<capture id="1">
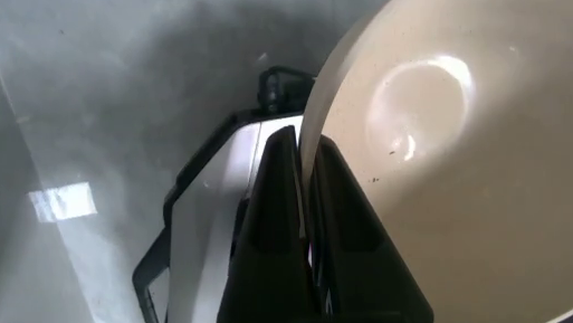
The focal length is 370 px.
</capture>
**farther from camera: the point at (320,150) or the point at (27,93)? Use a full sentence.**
Checking the point at (320,150) against the point at (27,93), the farther from the camera turns out to be the point at (27,93).

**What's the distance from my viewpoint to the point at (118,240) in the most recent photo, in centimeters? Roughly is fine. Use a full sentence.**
The depth of the point at (118,240) in the most recent photo is 73 cm.

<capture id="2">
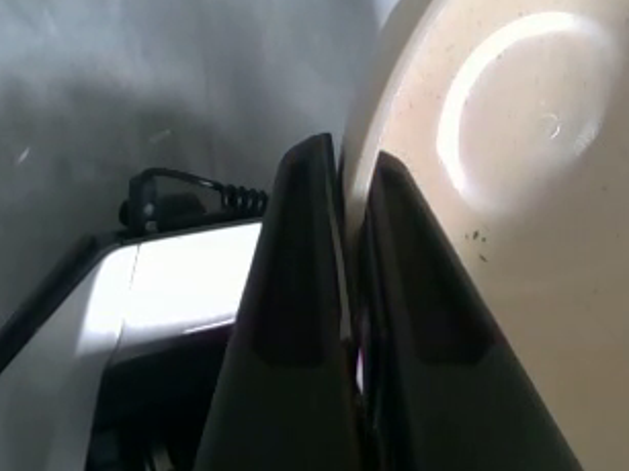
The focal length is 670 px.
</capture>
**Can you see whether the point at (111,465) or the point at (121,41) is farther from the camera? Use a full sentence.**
Between the point at (111,465) and the point at (121,41), the one lying at greater depth is the point at (121,41).

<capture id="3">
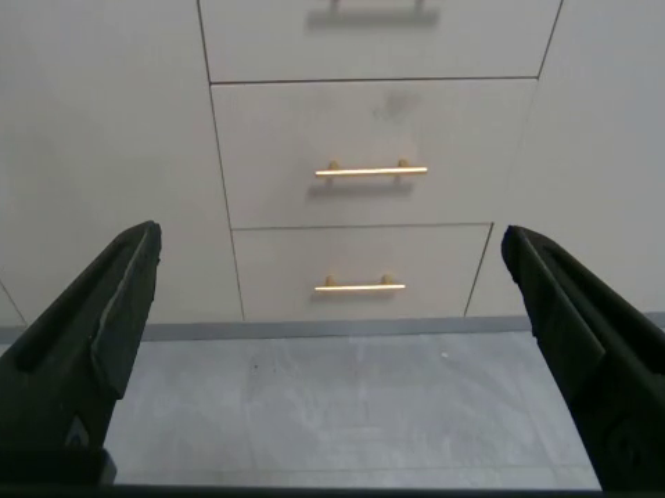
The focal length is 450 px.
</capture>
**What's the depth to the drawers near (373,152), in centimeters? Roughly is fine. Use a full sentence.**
From the lens, the drawers near (373,152) are about 63 cm away.

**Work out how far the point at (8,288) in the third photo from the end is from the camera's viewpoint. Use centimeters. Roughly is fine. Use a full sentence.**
The picture puts the point at (8,288) in the third photo from the end at a depth of 53 cm.

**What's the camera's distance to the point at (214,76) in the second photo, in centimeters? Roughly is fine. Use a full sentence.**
The point at (214,76) in the second photo appears at a camera distance of 80 cm.

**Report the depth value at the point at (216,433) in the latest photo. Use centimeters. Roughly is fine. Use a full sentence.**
The camera's distance to the point at (216,433) in the latest photo comes out to 77 cm.

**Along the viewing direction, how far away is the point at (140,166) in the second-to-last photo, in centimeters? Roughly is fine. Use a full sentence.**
Looking through the camera, the point at (140,166) in the second-to-last photo is about 78 cm away.

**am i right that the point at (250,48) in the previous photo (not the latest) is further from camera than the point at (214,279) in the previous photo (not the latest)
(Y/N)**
Y

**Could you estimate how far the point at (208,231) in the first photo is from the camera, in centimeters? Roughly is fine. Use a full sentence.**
The distance between the lens and the point at (208,231) in the first photo is 48 cm.

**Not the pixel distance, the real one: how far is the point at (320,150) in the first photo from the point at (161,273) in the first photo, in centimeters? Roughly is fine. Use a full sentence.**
The estimated distance from the point at (161,273) in the first photo to the point at (320,150) in the first photo is 49 cm.

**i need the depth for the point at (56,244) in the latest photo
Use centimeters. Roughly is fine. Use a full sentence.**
Looking through the camera, the point at (56,244) in the latest photo is about 69 cm away.

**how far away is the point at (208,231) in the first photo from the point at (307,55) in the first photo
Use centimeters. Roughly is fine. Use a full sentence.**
The Euclidean distance from the point at (307,55) in the first photo to the point at (208,231) in the first photo measures 36 cm.

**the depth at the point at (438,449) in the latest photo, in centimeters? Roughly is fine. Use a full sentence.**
The point at (438,449) in the latest photo is at a depth of 77 cm.

